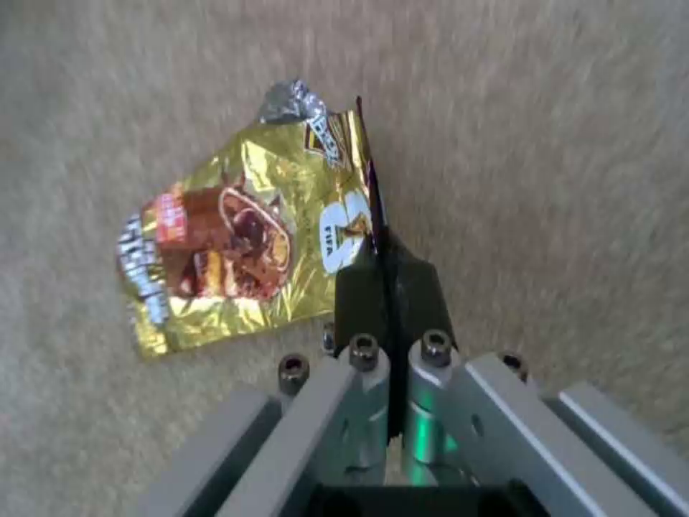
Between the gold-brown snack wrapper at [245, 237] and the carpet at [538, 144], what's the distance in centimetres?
15.8 centimetres
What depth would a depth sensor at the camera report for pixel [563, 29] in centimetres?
17.7 centimetres
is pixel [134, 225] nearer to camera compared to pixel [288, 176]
No
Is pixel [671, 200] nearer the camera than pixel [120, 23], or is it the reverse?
Pixel [671, 200]
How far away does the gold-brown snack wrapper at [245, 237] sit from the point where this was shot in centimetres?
19.1 centimetres
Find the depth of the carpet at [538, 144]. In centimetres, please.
17.5 centimetres
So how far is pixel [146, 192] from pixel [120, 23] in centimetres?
10.8 centimetres
